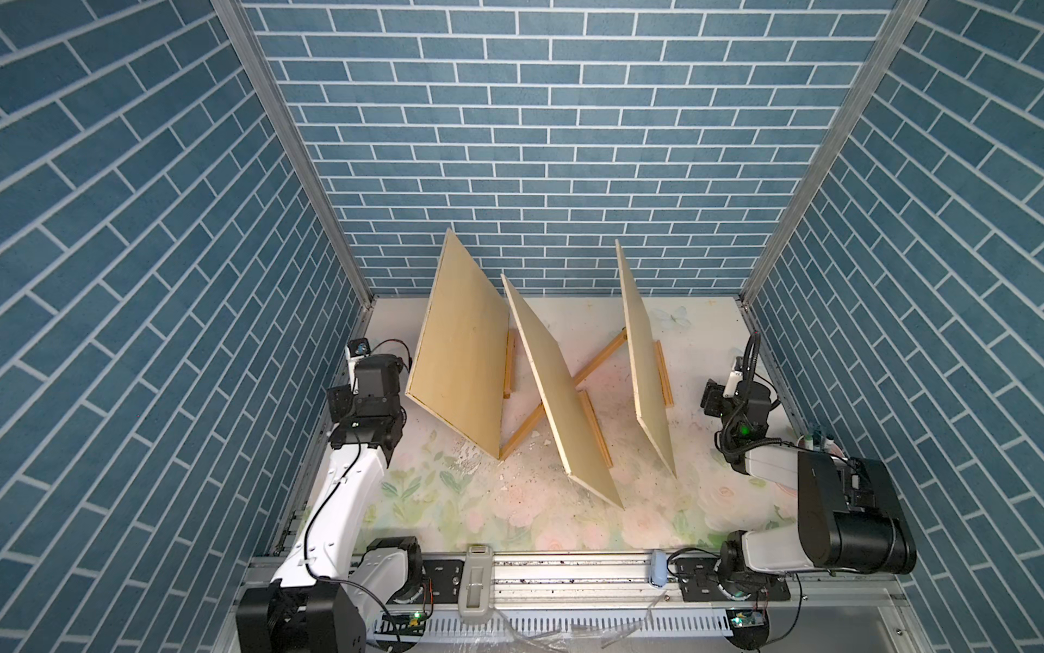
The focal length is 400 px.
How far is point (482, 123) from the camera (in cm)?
87.1
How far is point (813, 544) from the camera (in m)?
0.46
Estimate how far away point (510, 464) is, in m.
0.91
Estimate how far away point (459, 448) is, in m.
0.93
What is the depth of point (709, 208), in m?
1.03
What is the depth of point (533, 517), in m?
0.83
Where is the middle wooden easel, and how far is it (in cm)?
(507, 389), 96.6 cm
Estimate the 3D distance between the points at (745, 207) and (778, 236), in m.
0.14
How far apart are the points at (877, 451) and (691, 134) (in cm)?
76.0
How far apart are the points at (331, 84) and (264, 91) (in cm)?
12.8
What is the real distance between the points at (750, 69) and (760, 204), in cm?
34.9
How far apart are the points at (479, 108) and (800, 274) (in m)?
0.88
